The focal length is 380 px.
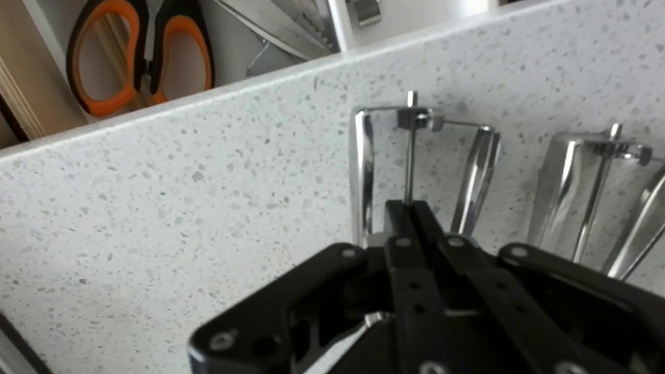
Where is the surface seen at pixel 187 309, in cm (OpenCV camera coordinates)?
(-7.9, 6.5, 20.4)

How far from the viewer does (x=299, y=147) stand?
0.548 feet

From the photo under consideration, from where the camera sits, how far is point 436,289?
0.10m

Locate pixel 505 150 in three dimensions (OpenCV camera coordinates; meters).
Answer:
(0.076, -0.017, 0.170)

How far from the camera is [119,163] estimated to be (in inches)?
6.65

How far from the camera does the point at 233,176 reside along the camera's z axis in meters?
0.17

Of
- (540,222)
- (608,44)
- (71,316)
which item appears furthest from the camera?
(71,316)

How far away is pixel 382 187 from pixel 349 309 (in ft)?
0.23

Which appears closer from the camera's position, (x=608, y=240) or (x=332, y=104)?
(x=332, y=104)

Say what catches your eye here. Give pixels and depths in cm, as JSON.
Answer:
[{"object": "worktop", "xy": [156, 234], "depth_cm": 18.4}, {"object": "ice cream scoop", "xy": [410, 161], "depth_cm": 16.6}, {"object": "orange-and-black-handled scissors", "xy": [138, 56], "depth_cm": 25.8}]

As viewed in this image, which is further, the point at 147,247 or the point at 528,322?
the point at 147,247

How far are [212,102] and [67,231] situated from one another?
99 millimetres

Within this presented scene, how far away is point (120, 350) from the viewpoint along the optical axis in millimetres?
215

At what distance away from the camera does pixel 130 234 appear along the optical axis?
184 millimetres

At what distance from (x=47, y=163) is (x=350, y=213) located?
0.450ft

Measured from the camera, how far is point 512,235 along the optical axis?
189 mm

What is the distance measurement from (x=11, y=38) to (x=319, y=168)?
0.21 metres

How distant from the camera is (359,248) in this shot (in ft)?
0.41
